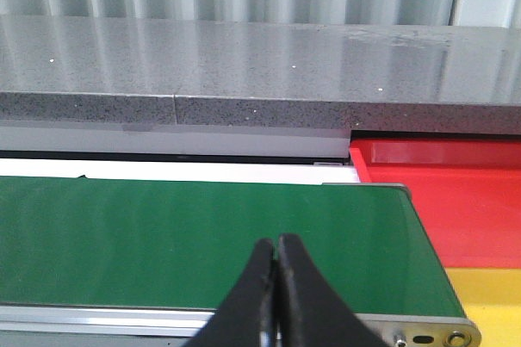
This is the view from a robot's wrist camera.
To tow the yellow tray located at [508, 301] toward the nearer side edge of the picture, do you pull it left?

No

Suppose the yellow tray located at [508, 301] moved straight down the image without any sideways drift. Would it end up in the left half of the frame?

No

